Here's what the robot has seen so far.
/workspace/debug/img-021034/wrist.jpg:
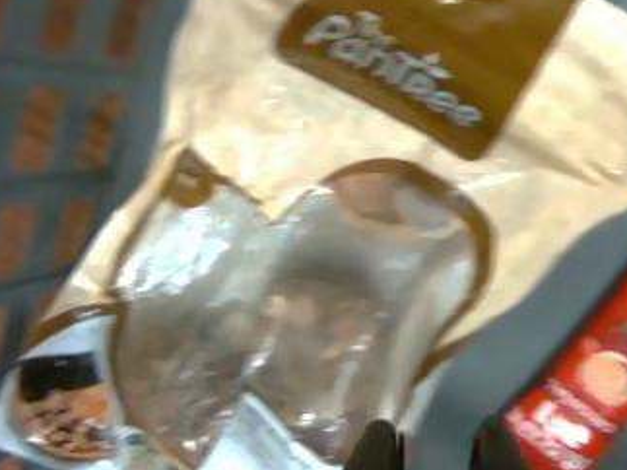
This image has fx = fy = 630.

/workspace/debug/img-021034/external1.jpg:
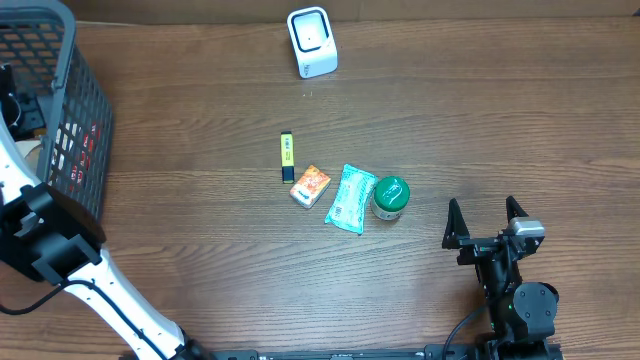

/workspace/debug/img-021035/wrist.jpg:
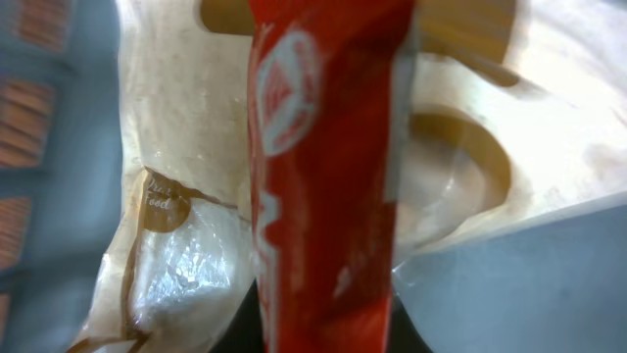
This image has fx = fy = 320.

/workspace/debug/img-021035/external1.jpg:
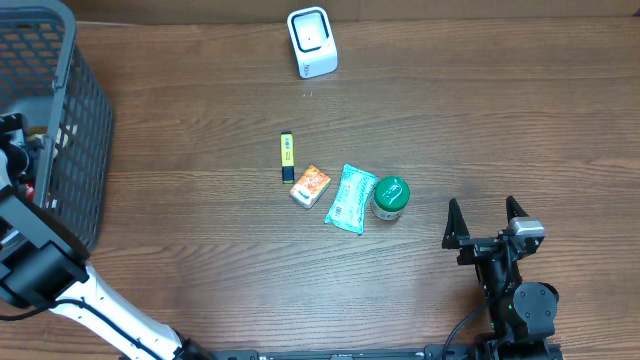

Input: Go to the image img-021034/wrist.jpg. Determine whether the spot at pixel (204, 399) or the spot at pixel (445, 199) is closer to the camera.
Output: the spot at pixel (445, 199)
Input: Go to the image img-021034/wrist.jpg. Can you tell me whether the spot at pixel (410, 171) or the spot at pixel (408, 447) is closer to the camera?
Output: the spot at pixel (410, 171)
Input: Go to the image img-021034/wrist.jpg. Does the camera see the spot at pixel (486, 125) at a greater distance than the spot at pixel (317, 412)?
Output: no
